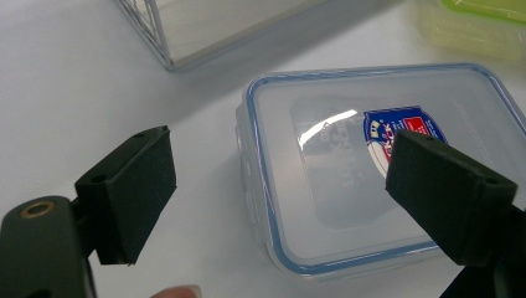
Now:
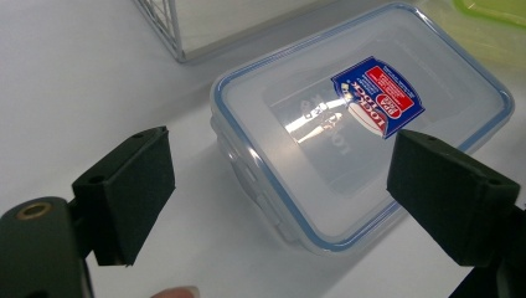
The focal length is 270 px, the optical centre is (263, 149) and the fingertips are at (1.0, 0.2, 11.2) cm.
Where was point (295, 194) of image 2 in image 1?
[279, 210]
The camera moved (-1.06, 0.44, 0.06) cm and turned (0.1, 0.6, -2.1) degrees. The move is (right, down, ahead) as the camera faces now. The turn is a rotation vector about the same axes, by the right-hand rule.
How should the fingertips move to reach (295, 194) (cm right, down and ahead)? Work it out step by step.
Match in image 1: (279, 210)
Lens distortion: small
Without the rotation = (279, 210) rotated by (-0.1, -0.6, 2.1) degrees = (274, 211)
Parallax in x = 274 - 295 = -21 px
Pixels from centre = 274 - 263 = 11 px
Depth = (focal length * move right - pixels from centre * move ahead) / parallax = (270 * (-1.06) - 11 * 0.06) / (-21) = (-286.2 - 0.66) / (-21) = -286.86 / (-21) = 13.7 cm
Right of the camera = (x - centre x) * depth / focal length = (295 - 263) * 13.7 / 270 = 1.6 cm
Down from the camera = (y - centre y) * depth / focal length = (194 - 149) * 13.7 / 270 = 2.3 cm
From the fingertips = (right, down, depth) - fingertips = (1.6, 2.3, 13.7) - (1.0, 0.2, 11.2) = (0.6, 2.1, 2.5) cm
If I closed now, would that point be between the fingertips? no
